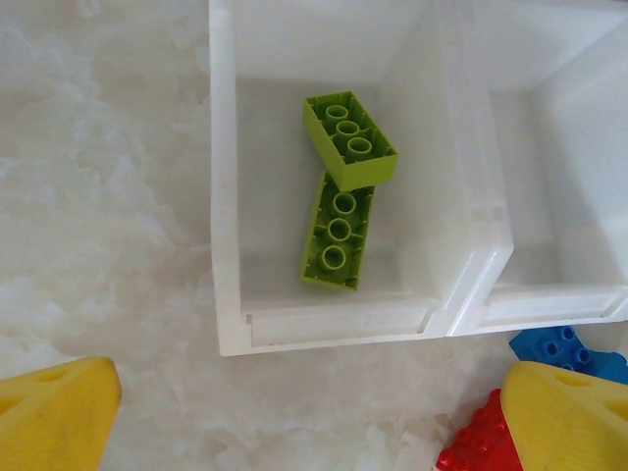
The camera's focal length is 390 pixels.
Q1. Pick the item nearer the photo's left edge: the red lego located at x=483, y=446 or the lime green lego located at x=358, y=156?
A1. The lime green lego

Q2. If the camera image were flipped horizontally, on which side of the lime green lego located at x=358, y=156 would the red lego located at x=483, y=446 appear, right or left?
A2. Left

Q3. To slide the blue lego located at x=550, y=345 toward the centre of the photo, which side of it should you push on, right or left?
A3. Right

